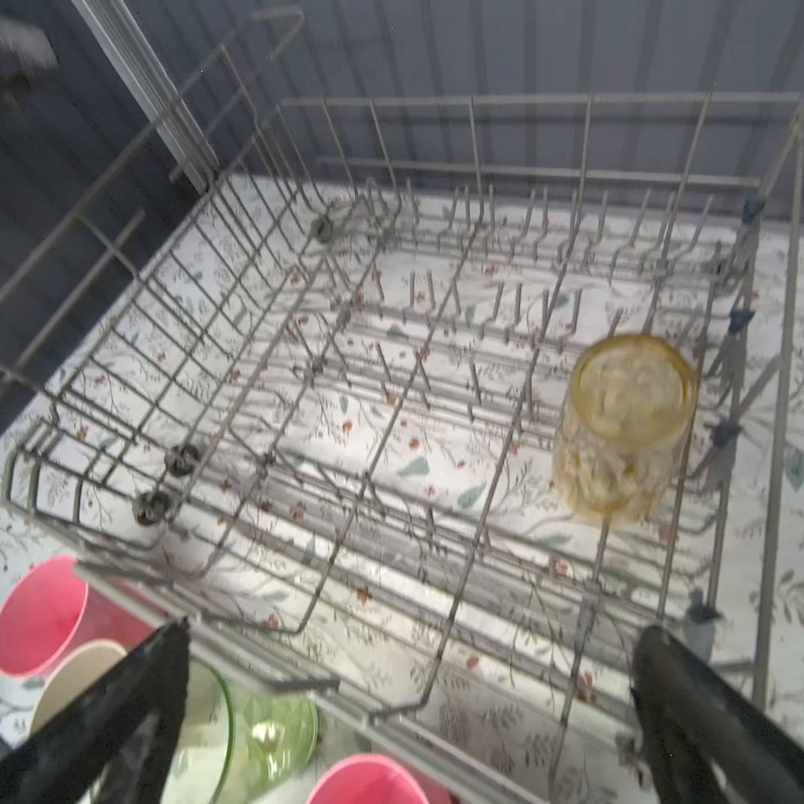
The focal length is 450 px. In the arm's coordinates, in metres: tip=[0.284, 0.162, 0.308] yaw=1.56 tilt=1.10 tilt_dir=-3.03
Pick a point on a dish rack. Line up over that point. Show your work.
Dish rack: pixel (281, 456)
Spot straight below the gripper: (504, 716)
Offset right in the image ≈ -0.204 m
Offset up in the image ≈ 0.206 m
Image right, in the arm's axes = (cos(yaw), sin(yaw)) = (cos(1.56), sin(1.56)) = (0.011, 1.000)
Image up, in the arm's axes = (-sin(yaw), cos(yaw)) = (-1.000, 0.011)
Move = offset right * image right + offset up * image up = -0.204 * (0.011, 1.000) + 0.206 * (-1.000, 0.011) = (-0.208, -0.202) m
Goal = tip + move = (0.284, 0.162) + (-0.208, -0.202) = (0.076, -0.040) m
Distance to move = sqrt((-0.208)^2 + (-0.202)^2) = 0.290 m
Lined up to begin with (within 0.02 m)? 0.290 >= 0.02, so no
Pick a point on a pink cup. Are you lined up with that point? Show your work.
Pink cup: pixel (57, 615)
Spot straight below the gripper: (504, 716)
Offset right in the image ≈ -0.358 m
Offset up in the image ≈ 0.062 m
Image right, in the arm's axes = (cos(yaw), sin(yaw)) = (cos(1.56), sin(1.56)) = (0.011, 1.000)
Image up, in the arm's axes = (-sin(yaw), cos(yaw)) = (-1.000, 0.011)
Move = offset right * image right + offset up * image up = -0.358 * (0.011, 1.000) + 0.062 * (-1.000, 0.011) = (-0.066, -0.357) m
Goal = tip + move = (0.284, 0.162) + (-0.066, -0.357) = (0.218, -0.195) m
Distance to move = sqrt((-0.066)^2 + (-0.357)^2) = 0.363 m
Lined up (within 0.02 m)? 0.363 >= 0.02, so no
